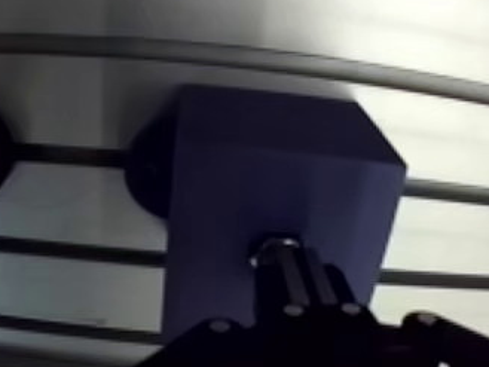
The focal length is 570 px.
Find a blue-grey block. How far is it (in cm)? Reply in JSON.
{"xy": [290, 167], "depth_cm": 17.4}
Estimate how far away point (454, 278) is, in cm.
28.0
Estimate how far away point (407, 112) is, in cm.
23.5
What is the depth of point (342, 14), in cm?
21.7
